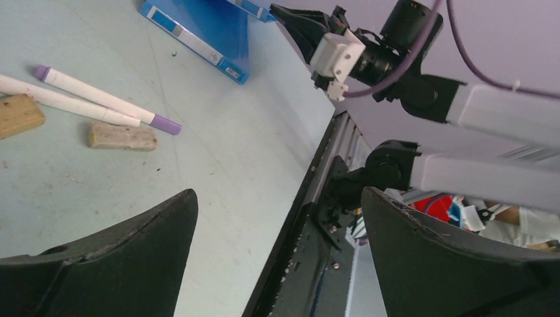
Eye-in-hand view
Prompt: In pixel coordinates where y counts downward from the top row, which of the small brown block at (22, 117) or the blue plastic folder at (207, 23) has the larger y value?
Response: the small brown block

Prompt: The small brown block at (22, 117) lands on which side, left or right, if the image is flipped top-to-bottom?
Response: left

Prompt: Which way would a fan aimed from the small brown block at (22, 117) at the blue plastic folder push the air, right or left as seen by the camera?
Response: right

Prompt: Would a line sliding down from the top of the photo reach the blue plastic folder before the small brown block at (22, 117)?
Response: yes

